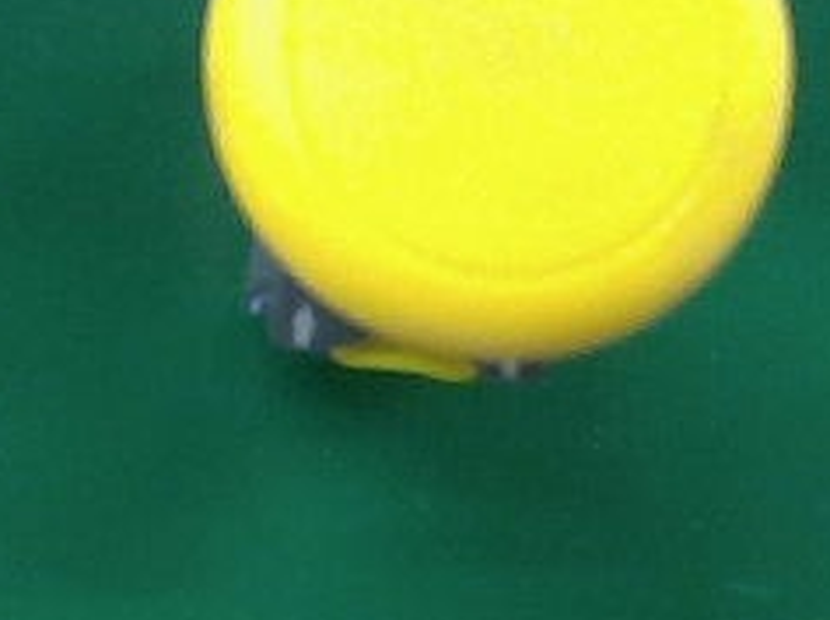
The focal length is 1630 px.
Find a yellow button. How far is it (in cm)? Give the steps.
Location: (499, 19)
Edge pixels: (204, 64), (789, 64)
Size in pixels = 789 − 204 = 585 px
Real size ≈ 4.4 cm
Depth = focal length × real size ÷ size in pixels = 1630 × 4.4 ÷ 585 = 12.3 cm
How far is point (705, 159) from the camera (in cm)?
12.0
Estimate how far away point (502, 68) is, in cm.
11.9
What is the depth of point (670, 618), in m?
0.171
